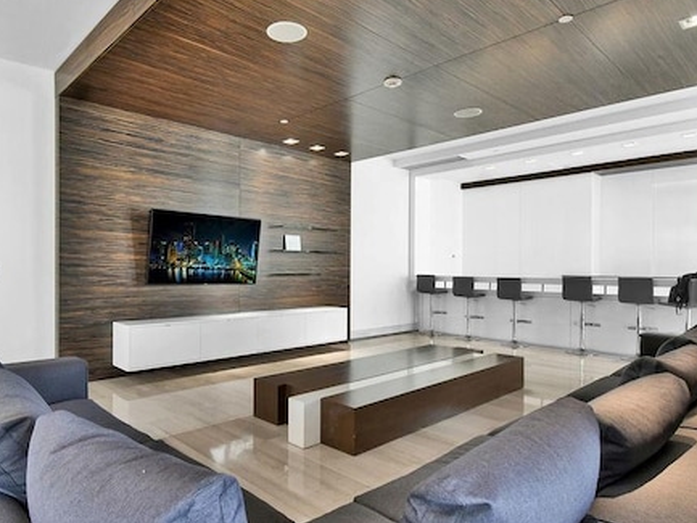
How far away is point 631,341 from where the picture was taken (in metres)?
6.52

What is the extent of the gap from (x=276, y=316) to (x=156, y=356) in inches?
61.9

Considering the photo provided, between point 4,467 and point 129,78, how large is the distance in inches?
143

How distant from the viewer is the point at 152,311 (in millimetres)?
5048

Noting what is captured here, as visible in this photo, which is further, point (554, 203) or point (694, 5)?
point (554, 203)

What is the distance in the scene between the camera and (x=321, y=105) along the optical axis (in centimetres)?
482

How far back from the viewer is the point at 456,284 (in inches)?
303

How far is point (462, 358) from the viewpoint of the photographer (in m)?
4.70

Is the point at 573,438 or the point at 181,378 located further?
the point at 181,378

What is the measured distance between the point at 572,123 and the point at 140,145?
16.6 feet

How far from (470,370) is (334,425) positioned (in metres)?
1.50

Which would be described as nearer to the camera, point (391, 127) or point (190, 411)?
point (190, 411)

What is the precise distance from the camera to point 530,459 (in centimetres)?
94

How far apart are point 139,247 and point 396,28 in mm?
3350

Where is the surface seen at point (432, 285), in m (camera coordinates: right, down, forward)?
(1.34, 0.40, 8.15)

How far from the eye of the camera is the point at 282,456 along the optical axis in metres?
2.99

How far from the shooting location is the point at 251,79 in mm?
4095

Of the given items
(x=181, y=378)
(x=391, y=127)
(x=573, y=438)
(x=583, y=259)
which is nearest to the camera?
(x=573, y=438)

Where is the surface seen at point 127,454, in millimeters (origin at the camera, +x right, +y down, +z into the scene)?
(-414, 361, 859)

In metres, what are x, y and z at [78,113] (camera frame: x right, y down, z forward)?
(-2.63, -1.44, 4.45)

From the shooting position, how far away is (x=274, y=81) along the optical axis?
415cm

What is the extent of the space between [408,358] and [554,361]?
2.59m

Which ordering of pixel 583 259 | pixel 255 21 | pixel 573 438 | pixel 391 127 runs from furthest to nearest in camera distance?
pixel 583 259, pixel 391 127, pixel 255 21, pixel 573 438
